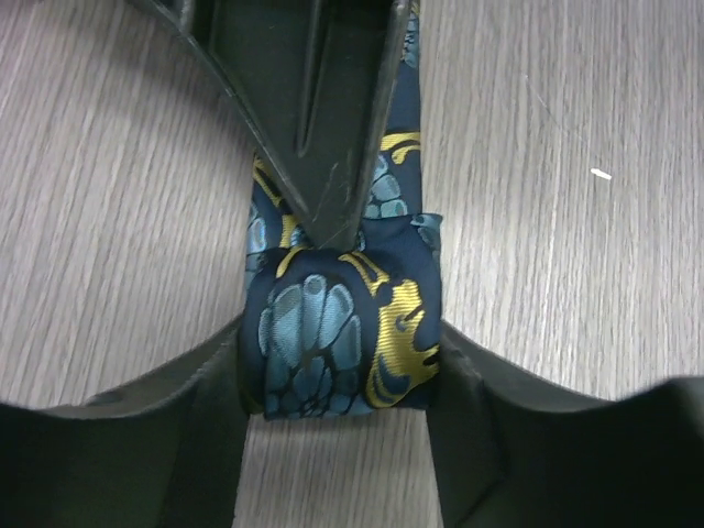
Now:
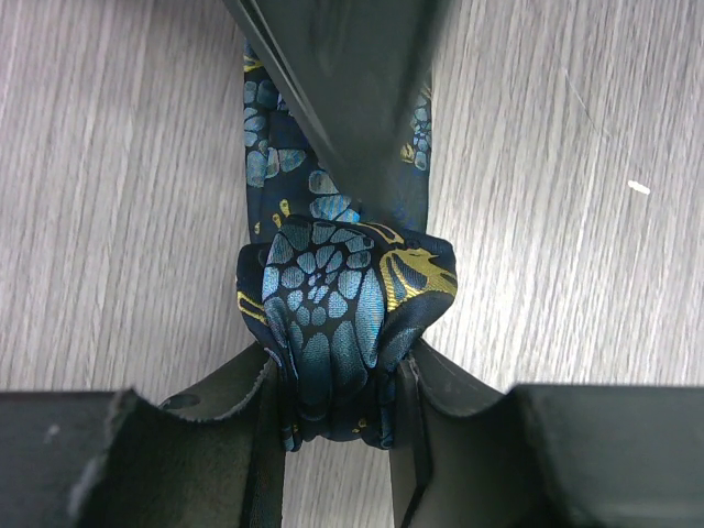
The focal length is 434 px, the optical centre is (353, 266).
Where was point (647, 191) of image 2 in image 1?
[608, 177]
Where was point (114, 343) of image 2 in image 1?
[97, 323]
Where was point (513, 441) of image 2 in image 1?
on the gripper
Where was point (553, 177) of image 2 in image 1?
[524, 164]
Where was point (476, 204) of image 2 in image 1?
[456, 187]
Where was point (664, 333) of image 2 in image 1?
[642, 307]
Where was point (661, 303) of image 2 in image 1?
[635, 278]
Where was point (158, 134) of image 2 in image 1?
[156, 124]
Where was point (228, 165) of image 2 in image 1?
[221, 152]
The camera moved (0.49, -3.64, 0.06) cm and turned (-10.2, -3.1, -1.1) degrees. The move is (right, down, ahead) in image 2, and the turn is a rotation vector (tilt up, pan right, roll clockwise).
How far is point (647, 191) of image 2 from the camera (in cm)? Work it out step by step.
In image 1: (608, 177)
Lens distortion: small
Corrected for the turn = (608, 177) rotated by (10.2, 3.1, 1.1) degrees = (659, 93)
Disparity in y = 93 - 191 = -98 px
Pixels from centre = 93 - 266 = -173 px
Depth = (focal length * move down - pixels from centre * move ahead) / disparity = (434 * (-3.64) - (-173) * 0.06) / (-98) = (-1579.76 - (-10.38)) / (-98) = -1569.38 / (-98) = 16.0 cm
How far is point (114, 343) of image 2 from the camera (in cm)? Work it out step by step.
In image 1: (97, 323)
Lens distortion: small
Corrected for the turn = (97, 323) rotated by (10.2, 3.1, 1.1) degrees = (129, 240)
Disparity in y = 240 - 343 = -103 px
Pixels from centre = 240 - 266 = -26 px
Depth = (focal length * move down - pixels from centre * move ahead) / disparity = (434 * (-3.64) - (-26) * 0.06) / (-103) = (-1579.76 - (-1.56)) / (-103) = -1578.2 / (-103) = 15.3 cm
